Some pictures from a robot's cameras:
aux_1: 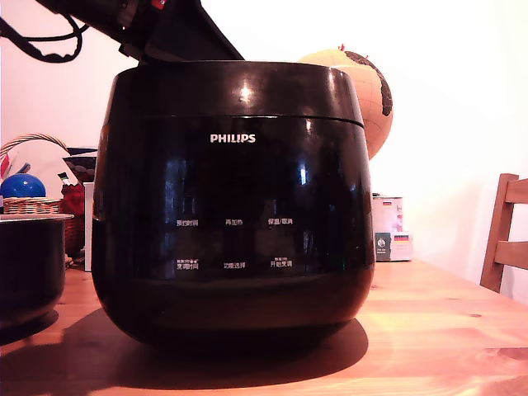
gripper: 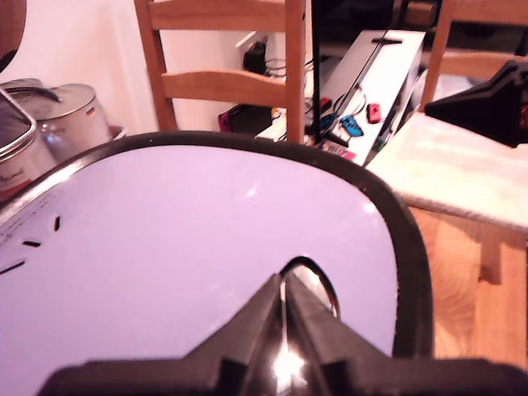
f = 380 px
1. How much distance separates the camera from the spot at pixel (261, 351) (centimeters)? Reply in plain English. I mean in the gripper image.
Measured from the camera, the spot at pixel (261, 351) is 9 cm away.
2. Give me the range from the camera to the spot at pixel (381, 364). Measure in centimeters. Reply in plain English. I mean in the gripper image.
Seen from the camera, the spot at pixel (381, 364) lies at a depth of 6 cm.
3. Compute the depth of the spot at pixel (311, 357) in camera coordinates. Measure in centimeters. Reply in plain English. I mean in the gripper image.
The spot at pixel (311, 357) is at a depth of 8 cm.
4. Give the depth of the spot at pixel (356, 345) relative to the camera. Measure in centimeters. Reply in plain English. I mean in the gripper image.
The range from the camera to the spot at pixel (356, 345) is 8 cm.
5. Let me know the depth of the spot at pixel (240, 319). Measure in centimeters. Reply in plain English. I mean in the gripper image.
The spot at pixel (240, 319) appears at a camera distance of 10 cm.
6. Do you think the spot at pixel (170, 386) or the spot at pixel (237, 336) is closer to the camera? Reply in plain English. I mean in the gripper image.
Between the spot at pixel (170, 386) and the spot at pixel (237, 336), the one more in the foreground is the spot at pixel (170, 386).
